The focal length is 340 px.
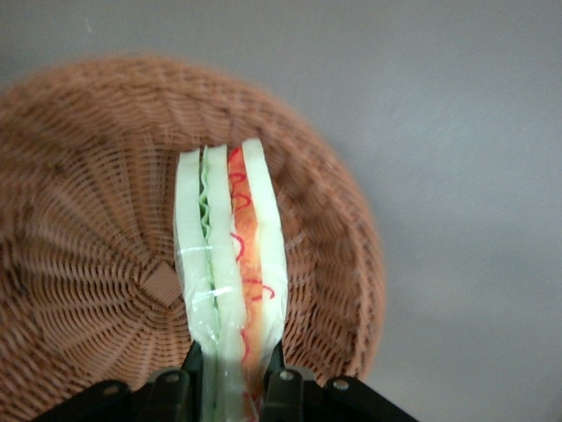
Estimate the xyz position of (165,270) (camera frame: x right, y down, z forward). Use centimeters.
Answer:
(-8.4, 3.9, 24.2)

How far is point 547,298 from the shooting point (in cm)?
27.3

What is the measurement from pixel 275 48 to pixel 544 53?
18.6 cm

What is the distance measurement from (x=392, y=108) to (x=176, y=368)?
212 mm

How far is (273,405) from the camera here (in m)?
0.10

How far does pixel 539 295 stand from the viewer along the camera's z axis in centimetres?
27.2

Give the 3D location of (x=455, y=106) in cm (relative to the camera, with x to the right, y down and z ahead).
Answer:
(12.2, -7.7, 24.0)

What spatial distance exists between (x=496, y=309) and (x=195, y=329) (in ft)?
0.82

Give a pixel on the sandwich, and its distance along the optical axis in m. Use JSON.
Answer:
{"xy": [230, 255], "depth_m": 0.146}

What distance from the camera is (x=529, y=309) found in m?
0.27

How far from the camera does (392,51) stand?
232 millimetres

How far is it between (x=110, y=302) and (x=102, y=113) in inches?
5.22

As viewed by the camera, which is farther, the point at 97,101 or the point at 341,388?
the point at 97,101

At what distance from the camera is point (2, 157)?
0.21 meters

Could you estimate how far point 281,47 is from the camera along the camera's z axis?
0.23 metres

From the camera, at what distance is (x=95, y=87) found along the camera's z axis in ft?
0.63

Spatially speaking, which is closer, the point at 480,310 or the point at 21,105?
the point at 21,105

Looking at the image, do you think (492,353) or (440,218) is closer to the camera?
(440,218)
